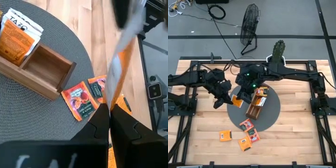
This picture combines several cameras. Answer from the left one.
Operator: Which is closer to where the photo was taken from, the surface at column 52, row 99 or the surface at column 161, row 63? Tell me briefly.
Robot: The surface at column 52, row 99, it seems.
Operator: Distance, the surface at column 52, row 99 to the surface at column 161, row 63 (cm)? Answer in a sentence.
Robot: I get 207.5 cm.
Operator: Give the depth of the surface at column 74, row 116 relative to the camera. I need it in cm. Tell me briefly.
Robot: Looks like 33.5 cm.
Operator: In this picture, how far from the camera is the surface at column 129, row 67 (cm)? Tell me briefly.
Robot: Roughly 47.8 cm from the viewpoint.
